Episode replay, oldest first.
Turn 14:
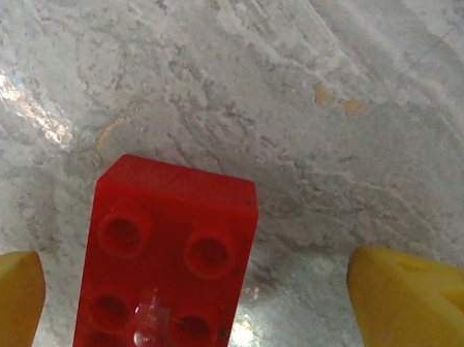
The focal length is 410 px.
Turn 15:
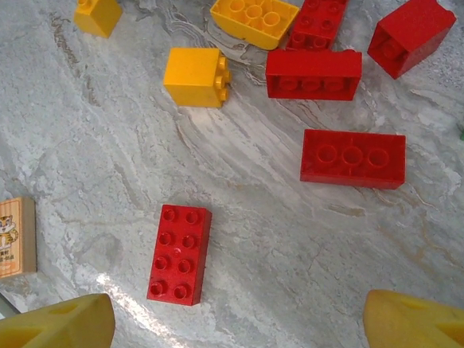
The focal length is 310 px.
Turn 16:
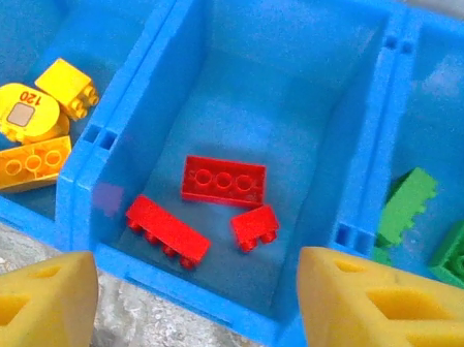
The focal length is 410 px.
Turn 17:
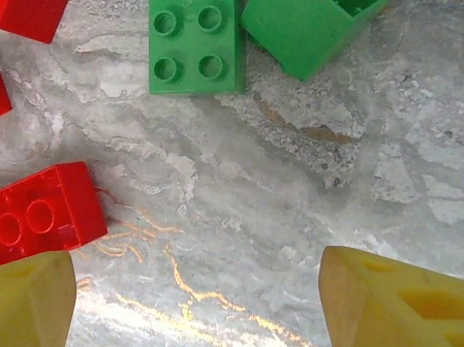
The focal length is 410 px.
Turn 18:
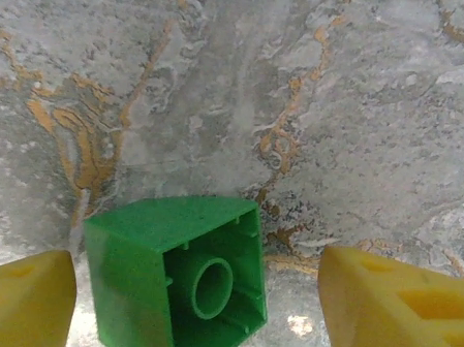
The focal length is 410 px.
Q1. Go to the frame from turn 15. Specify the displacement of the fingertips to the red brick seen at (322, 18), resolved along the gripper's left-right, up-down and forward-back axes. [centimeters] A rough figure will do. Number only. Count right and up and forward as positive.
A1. 6, 9, 19

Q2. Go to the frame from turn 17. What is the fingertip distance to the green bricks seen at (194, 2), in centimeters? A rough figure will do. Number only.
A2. 9

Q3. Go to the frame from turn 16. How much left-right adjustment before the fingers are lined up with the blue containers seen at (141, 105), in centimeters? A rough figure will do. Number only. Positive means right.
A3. -3

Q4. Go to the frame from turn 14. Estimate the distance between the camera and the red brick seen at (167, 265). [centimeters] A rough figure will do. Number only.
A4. 8

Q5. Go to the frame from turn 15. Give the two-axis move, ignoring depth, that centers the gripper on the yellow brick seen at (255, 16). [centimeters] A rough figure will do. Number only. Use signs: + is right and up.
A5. 2, 9

